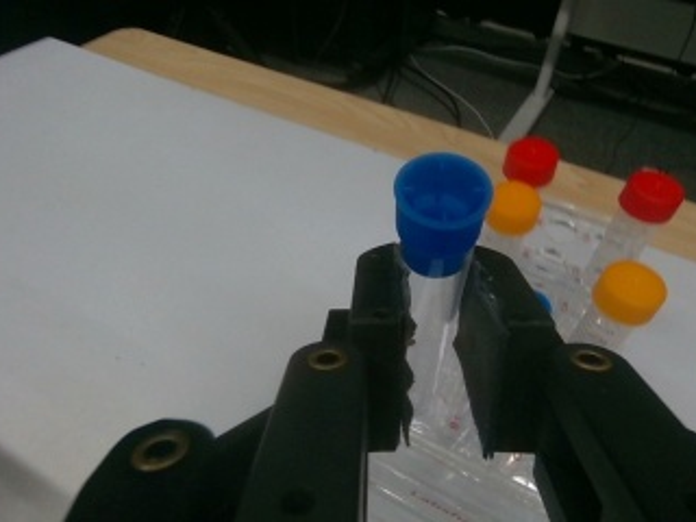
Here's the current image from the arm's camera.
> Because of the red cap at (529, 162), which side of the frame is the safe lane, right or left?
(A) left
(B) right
A
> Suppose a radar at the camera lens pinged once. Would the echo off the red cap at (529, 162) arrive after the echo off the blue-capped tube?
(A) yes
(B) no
A
